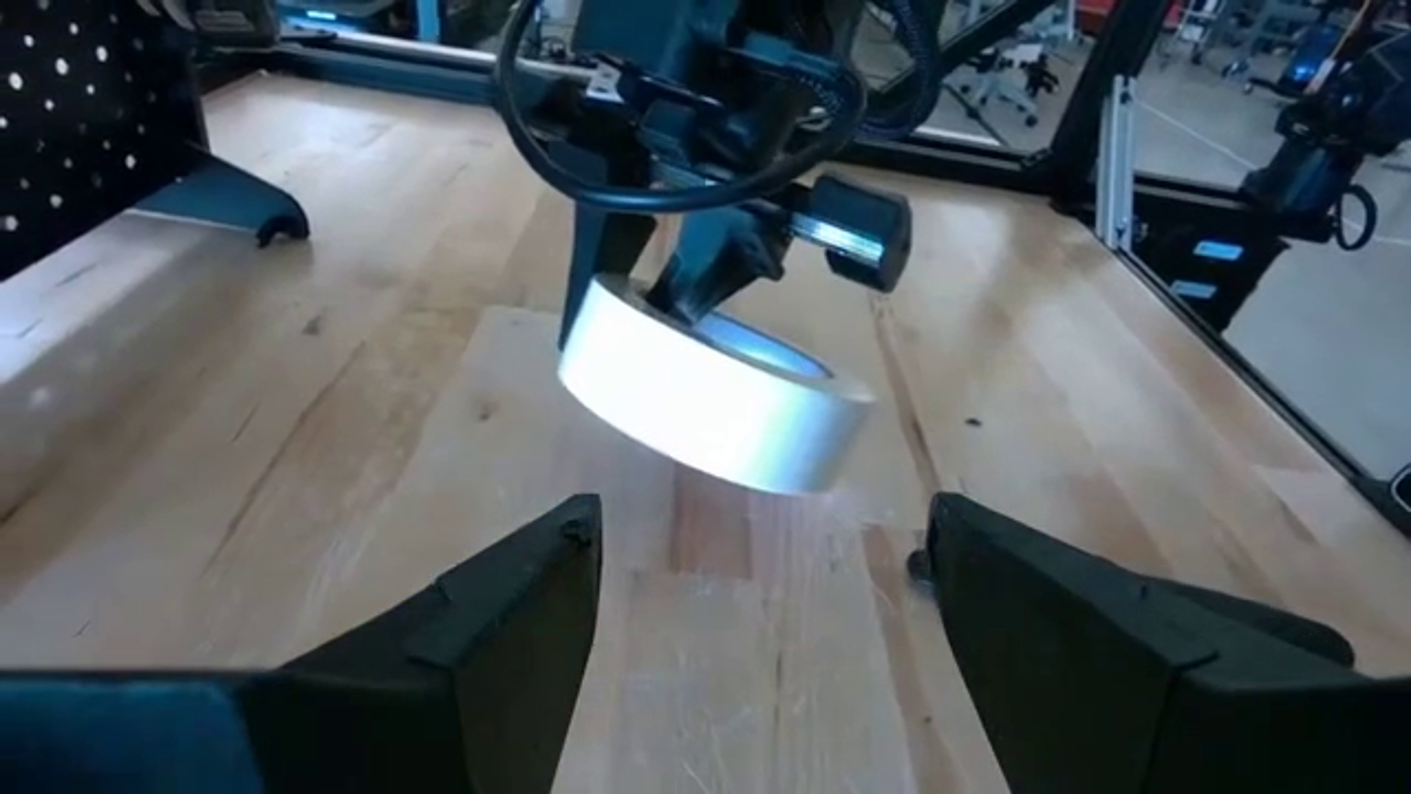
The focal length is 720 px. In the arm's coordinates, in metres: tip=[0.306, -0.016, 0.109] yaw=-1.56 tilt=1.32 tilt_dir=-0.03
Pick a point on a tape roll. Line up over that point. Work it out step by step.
Tape roll: at (708, 389)
Spot straight below the gripper: below the picture
Offset right in the picture ≈ -0.004 m
Offset up in the picture ≈ 0.100 m
Picture right, in the arm's axes = (cos(yaw), sin(yaw)) = (cos(-1.56), sin(-1.56)) = (0.011, -1.000)
Picture up, in the arm's axes = (-sin(yaw), cos(yaw)) = (1.000, 0.011)
Move = offset right × picture right + offset up × picture up = -0.004 × (0.011, -1.000) + 0.100 × (1.000, 0.011) = (0.100, 0.005) m
Goal = tip + move = (0.306, -0.016) + (0.100, 0.005) = (0.406, -0.011) m
Length of the move = √(0.100² + 0.005²) = 0.100 m
Lined up before moving (within 0.02 m)? 0.100 ≥ 0.02, so no
